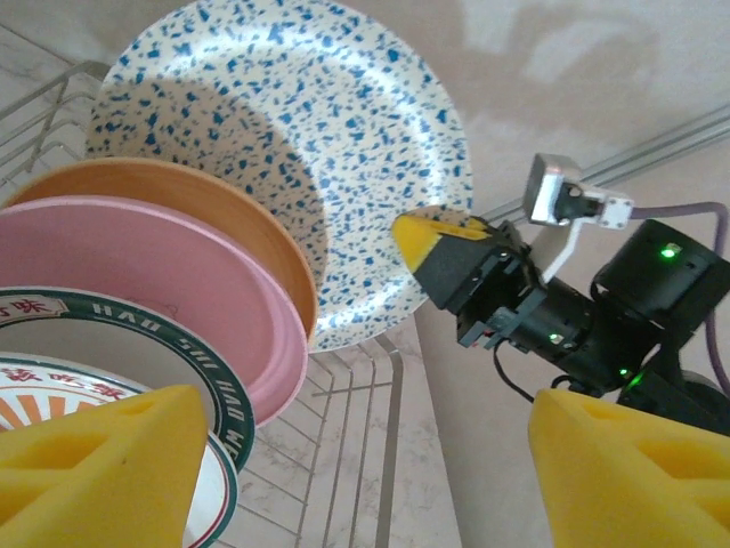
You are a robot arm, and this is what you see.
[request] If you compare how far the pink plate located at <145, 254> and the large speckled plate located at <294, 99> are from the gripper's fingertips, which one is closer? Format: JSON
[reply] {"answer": "pink plate"}
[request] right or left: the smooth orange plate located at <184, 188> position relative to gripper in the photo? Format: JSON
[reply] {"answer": "left"}
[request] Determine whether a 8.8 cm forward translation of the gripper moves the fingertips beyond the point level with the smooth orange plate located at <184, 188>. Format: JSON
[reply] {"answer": false}
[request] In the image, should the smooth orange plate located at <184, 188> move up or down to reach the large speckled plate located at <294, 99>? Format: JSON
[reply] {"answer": "up"}
